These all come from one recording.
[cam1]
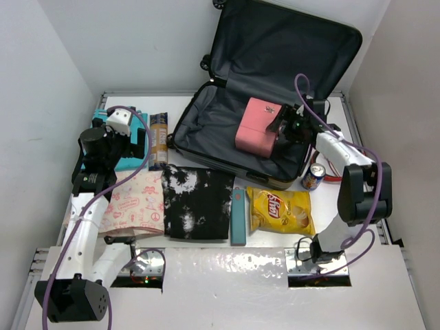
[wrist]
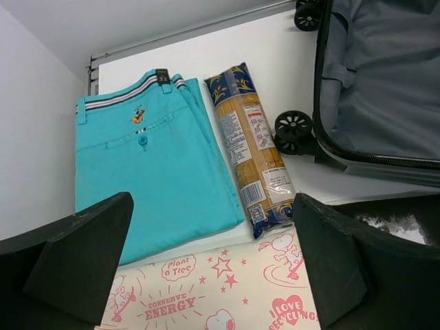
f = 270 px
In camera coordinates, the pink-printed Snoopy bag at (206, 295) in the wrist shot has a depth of 31.8 centimetres.
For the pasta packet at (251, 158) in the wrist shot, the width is 7.1 centimetres.
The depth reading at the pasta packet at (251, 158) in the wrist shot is 39.0 centimetres.
